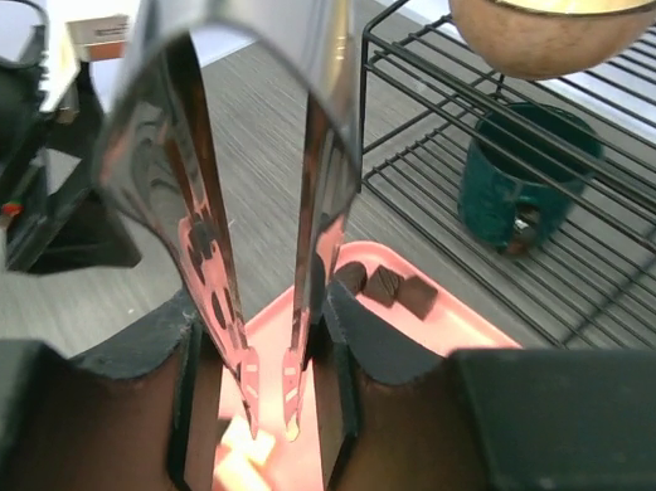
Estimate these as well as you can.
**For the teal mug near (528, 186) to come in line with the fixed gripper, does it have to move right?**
Nope.

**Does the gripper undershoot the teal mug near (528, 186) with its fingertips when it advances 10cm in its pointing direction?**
Yep.

